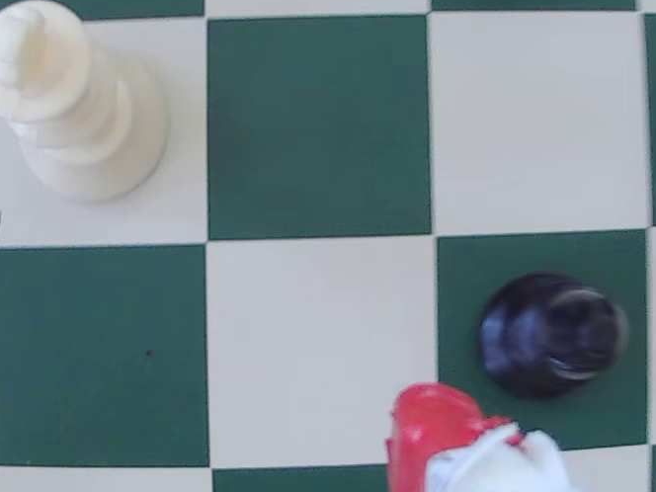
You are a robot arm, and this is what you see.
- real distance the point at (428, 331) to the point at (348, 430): 0.8 inches
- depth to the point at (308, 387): 7.8 inches
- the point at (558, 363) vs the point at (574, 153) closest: The point at (558, 363)
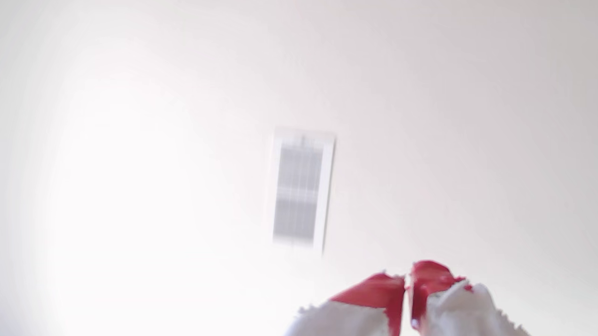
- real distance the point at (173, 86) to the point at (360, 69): 11.0 inches
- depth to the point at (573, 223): 30.8 inches
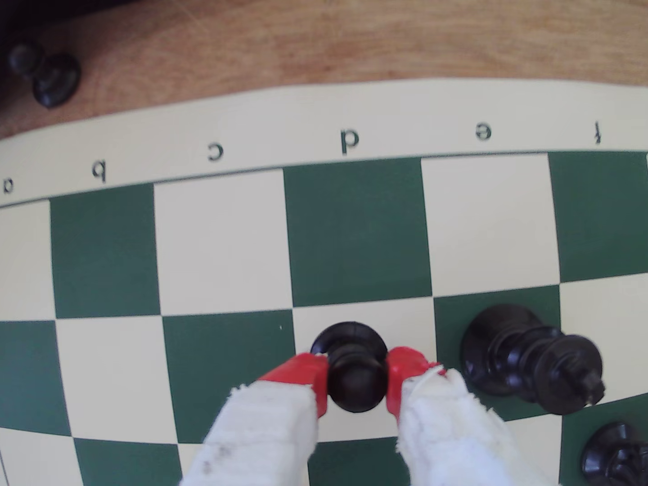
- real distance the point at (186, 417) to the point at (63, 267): 2.3 inches
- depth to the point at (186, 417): 5.8 inches
